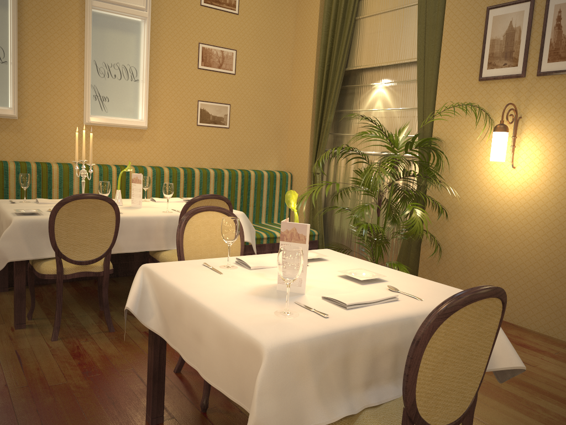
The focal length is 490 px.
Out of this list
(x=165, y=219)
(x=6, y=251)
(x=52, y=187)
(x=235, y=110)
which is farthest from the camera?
(x=235, y=110)

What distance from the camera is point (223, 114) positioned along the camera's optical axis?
19.6ft

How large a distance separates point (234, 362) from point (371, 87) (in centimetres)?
469

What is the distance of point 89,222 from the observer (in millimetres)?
3151

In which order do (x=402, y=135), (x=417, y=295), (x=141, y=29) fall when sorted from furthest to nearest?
(x=141, y=29) → (x=402, y=135) → (x=417, y=295)

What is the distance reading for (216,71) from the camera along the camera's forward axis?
584 centimetres

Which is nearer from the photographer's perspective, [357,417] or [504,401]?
[357,417]

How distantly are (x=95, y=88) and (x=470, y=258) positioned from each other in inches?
161

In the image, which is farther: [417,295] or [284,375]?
[417,295]

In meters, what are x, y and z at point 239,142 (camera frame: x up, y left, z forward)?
(0.88, 0.55, 6.16)

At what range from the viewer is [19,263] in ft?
10.6

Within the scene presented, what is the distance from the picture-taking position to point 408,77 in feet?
17.1

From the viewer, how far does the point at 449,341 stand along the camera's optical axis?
141 cm

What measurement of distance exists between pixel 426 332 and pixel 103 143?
464 centimetres

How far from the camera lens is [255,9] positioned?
19.8 ft

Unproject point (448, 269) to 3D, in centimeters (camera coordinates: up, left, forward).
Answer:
(-53, -154, 457)

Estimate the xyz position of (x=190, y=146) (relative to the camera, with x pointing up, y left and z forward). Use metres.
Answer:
(0.78, 1.09, 5.79)

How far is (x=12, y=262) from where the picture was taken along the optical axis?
4.13 meters

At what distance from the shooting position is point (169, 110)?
5.58m

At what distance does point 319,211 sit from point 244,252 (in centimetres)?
132

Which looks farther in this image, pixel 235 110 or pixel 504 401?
pixel 235 110

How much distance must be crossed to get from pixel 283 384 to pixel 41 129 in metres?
4.40

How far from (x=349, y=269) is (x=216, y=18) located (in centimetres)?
446
